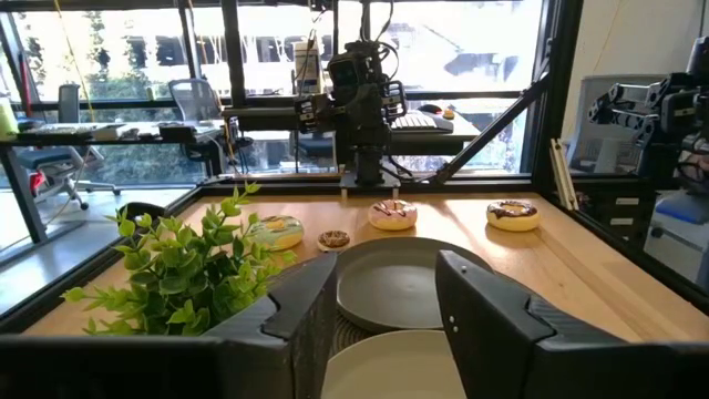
Measured at the fingertips, my distance to the plate at pixel <397, 366> is 23.3 cm.
